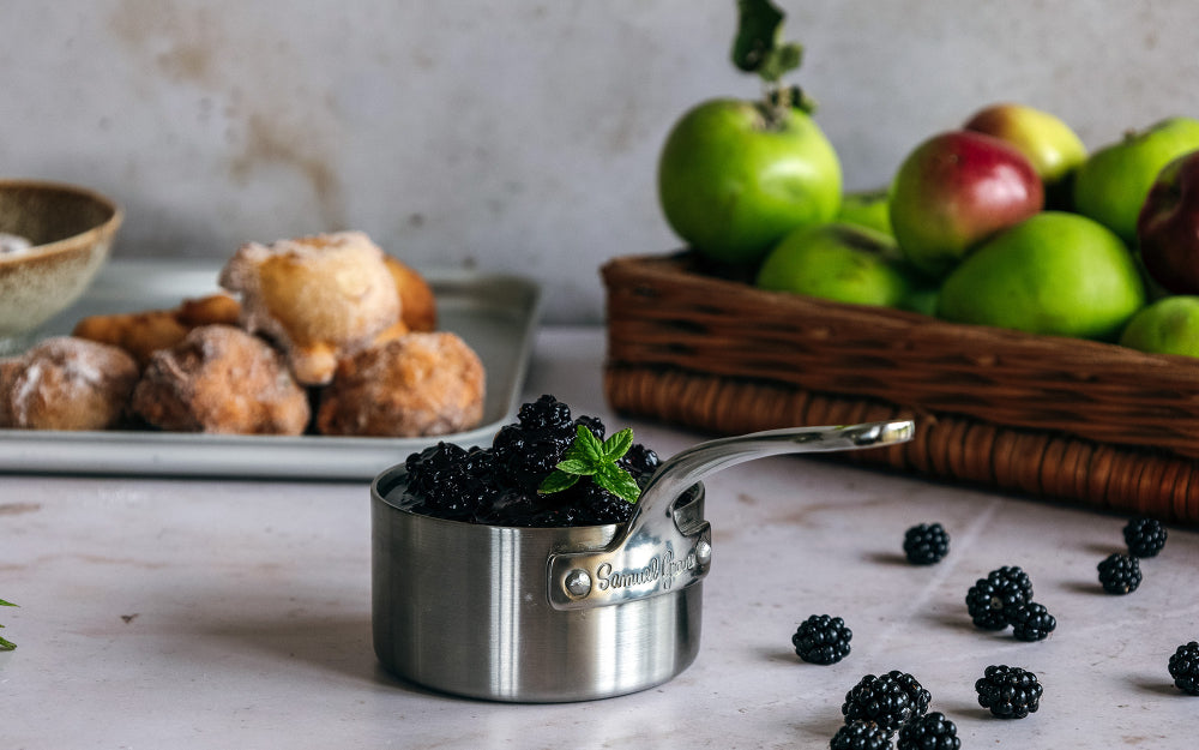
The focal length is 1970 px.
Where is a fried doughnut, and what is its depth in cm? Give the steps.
Position in the image: (222, 387)
Edges: (140, 379), (306, 394)
Apparent span = √((306 - 140)² + (394 - 379)²) = 167 px
True span ≈ 6.9 cm
Depth = focal length × true span / apparent span = 1970 × 6.9 / 167 = 81.4 cm
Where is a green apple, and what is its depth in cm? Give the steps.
Position in the image: (1047, 281)
Edges: (941, 286), (1138, 274)
Apparent span = √((1138 - 941)² + (286 - 274)²) = 197 px
True span ≈ 8.0 cm
Depth = focal length × true span / apparent span = 1970 × 8.0 / 197 = 80.0 cm
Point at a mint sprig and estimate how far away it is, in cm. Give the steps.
Position in the image: (595, 465)
Edges: (541, 483), (627, 451)
Apparent span = √((627 - 541)² + (483 - 451)²) = 92 px
True span ≈ 2.7 cm
Depth = focal length × true span / apparent span = 1970 × 2.7 / 92 = 57.8 cm
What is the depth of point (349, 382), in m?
0.827
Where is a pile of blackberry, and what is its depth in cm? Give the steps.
Position in the image: (519, 474)
Edges: (409, 481), (658, 462)
Apparent span = √((658 - 409)² + (481 - 462)²) = 250 px
True span ≈ 7.5 cm
Depth = focal length × true span / apparent span = 1970 × 7.5 / 250 = 59.1 cm
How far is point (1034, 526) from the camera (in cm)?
77.1
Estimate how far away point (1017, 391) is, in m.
0.789
